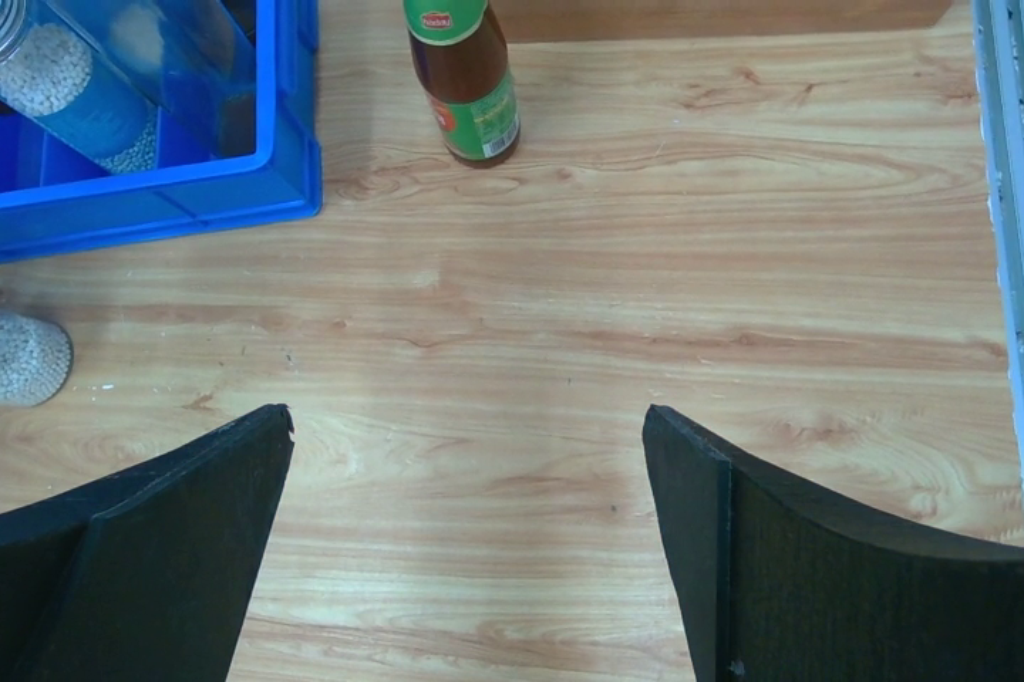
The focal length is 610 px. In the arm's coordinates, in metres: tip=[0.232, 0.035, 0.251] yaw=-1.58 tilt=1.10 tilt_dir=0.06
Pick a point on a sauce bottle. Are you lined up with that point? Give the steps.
Sauce bottle: at (458, 43)
Going straight down, the gripper lands at: (533, 456)
Offset right in the image ≈ -0.025 m
Offset up in the image ≈ 0.196 m
Image right, in the arm's axes = (cos(yaw), sin(yaw)) = (cos(-1.58), sin(-1.58)) = (-0.009, -1.000)
Image up, in the arm's axes = (-sin(yaw), cos(yaw)) = (1.000, -0.009)
Move = offset right · image right + offset up · image up = -0.025 · (-0.009, -1.000) + 0.196 · (1.000, -0.009) = (0.196, 0.023) m
Goal = tip + move = (0.232, 0.035) + (0.196, 0.023) = (0.428, 0.058) m
Length of the move = √(0.196² + 0.023²) = 0.197 m
Lined up (within 0.02 m)? 0.197 ≥ 0.02, so no
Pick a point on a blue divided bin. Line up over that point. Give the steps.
Blue divided bin: at (3, 198)
Going straight down, the gripper lands at: (533, 456)
Offset right in the image ≈ -0.315 m
Offset up in the image ≈ 0.152 m
Image right, in the arm's axes = (cos(yaw), sin(yaw)) = (cos(-1.58), sin(-1.58)) = (-0.009, -1.000)
Image up, in the arm's axes = (-sin(yaw), cos(yaw)) = (1.000, -0.009)
Move = offset right · image right + offset up · image up = -0.315 · (-0.009, -1.000) + 0.152 · (1.000, -0.009) = (0.155, 0.314) m
Goal = tip + move = (0.232, 0.035) + (0.155, 0.314) = (0.387, 0.349) m
Length of the move = √(0.155² + 0.314²) = 0.350 m
Already lined up (within 0.02 m)? 0.350 ≥ 0.02, so no
